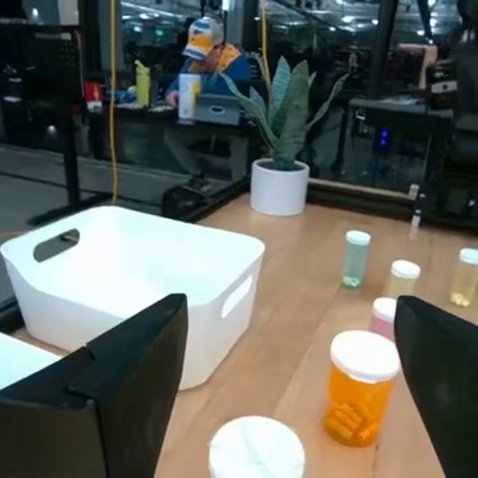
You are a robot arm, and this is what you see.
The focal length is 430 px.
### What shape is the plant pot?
Roughly cylindrical.

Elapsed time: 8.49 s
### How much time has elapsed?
8.49 s

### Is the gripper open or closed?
The gripper is open.

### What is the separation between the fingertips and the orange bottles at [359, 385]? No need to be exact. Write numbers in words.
one hundred seventy-six millimetres

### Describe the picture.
A gripper's black fingers reach over a wooden table with a white bin, several small capped bottles and a potted plant, while a person in a cap sits in the background.

